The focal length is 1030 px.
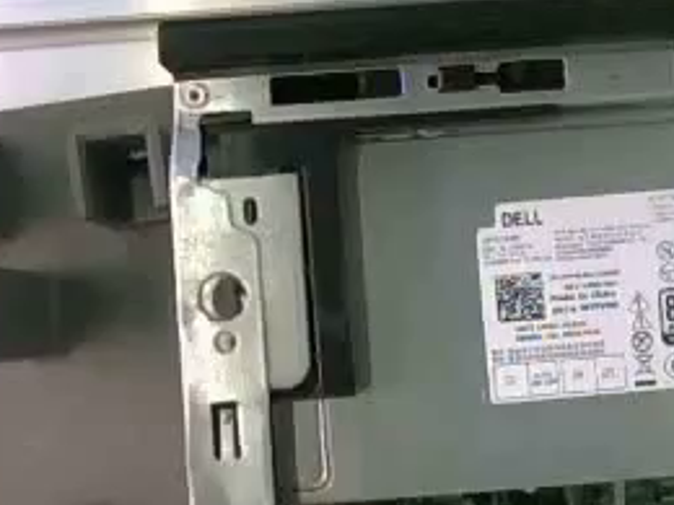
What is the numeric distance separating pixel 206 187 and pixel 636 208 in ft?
0.29

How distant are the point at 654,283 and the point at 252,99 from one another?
0.09 m

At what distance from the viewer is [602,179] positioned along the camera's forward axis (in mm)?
216

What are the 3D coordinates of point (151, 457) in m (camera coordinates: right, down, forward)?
(-0.065, 0.073, 0.375)

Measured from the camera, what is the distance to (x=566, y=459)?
21.4 centimetres

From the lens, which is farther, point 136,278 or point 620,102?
point 136,278

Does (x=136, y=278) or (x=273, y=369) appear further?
(x=136, y=278)

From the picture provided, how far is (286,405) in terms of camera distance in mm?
216

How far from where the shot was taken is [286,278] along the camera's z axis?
20.9cm

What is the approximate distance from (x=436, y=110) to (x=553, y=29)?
0.095 ft

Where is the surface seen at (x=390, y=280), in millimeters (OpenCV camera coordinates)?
(12, 6, 219)

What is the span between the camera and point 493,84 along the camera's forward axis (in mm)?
210

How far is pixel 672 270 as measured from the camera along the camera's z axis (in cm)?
21.4

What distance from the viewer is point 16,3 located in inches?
15.64

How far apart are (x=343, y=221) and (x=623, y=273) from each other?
61mm

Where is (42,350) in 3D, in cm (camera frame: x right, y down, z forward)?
(-10.1, 3.4, 36.8)

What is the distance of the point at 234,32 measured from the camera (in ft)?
0.70

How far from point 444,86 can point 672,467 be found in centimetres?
9.4

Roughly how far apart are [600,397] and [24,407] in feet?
0.77

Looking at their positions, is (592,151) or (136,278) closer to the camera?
(592,151)

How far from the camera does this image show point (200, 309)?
0.21 meters
